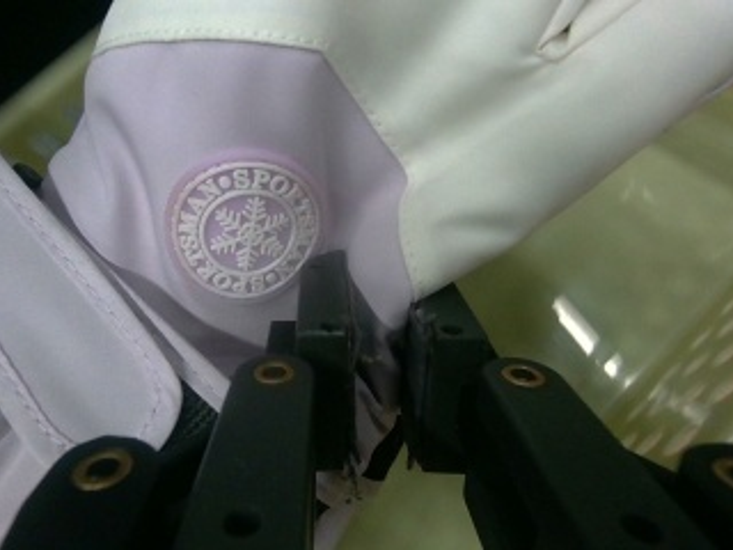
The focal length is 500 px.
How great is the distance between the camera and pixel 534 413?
0.066 meters

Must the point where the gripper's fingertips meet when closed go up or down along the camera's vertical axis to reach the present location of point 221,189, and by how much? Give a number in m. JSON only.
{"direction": "up", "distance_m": 0.021}

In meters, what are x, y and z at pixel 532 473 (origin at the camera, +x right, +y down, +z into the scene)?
(0.019, 0.023, 0.059)

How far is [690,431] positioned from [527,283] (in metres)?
0.068

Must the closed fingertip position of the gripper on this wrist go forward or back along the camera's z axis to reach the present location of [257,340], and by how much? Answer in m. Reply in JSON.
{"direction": "back", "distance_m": 0.018}

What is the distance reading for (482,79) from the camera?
84 millimetres

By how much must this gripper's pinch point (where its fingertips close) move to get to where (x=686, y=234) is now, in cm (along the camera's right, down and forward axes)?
(11.7, -2.1, 7.8)

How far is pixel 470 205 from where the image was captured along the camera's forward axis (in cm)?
8.9

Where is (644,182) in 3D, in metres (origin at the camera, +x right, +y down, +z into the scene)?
(0.106, -0.036, 0.200)

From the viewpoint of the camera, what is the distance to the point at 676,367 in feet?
0.575

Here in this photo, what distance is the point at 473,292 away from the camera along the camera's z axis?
0.629 ft

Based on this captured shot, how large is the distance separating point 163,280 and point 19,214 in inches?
1.44

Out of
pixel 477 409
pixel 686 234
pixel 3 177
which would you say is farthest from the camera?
pixel 686 234

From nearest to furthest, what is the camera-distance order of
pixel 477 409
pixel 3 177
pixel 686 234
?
pixel 477 409, pixel 3 177, pixel 686 234

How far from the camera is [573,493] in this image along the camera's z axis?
5.4cm

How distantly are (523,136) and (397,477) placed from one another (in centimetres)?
12.7

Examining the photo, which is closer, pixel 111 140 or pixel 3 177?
pixel 111 140

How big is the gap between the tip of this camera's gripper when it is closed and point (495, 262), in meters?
0.097

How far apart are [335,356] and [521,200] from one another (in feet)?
0.141

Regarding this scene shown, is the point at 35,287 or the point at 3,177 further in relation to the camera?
the point at 3,177

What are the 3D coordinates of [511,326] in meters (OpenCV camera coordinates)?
(0.052, 0.019, 0.186)

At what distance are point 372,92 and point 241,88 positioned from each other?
0.022 m

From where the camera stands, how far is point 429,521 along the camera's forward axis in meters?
0.166

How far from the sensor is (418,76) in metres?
0.085

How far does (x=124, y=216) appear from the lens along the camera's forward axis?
8.6 cm

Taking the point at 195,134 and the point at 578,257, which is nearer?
the point at 195,134
